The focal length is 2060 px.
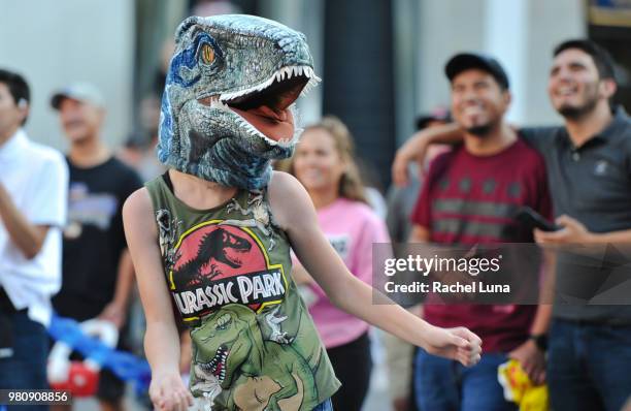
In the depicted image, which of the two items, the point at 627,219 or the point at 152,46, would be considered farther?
the point at 152,46

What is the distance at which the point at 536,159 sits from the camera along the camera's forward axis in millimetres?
9788

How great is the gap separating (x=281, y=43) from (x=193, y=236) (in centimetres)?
73

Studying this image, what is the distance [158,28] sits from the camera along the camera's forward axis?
25.9m

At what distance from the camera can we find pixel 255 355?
649 centimetres

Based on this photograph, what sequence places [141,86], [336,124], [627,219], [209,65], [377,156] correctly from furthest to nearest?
1. [377,156]
2. [141,86]
3. [336,124]
4. [627,219]
5. [209,65]

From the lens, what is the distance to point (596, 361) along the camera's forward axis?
903cm

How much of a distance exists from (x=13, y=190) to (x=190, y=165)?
141 inches

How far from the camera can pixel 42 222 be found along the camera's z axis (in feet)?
32.5

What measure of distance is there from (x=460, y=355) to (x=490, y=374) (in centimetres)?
284

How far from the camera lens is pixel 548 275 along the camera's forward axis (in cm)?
847

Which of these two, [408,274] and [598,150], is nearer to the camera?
[408,274]

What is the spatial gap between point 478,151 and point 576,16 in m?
13.0

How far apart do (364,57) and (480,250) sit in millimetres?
21862

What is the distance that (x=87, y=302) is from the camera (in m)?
13.3

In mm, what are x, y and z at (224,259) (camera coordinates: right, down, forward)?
(-286, 170, 6469)

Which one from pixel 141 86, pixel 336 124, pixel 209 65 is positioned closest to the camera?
pixel 209 65

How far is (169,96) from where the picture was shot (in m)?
6.67

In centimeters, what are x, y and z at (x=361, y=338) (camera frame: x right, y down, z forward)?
(23, 67, 1035)

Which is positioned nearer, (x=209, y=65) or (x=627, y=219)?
(x=209, y=65)

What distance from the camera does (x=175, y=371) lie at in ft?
20.3

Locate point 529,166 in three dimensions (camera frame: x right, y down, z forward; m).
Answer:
(1.01, -0.18, 9.75)

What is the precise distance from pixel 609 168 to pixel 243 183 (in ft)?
10.2
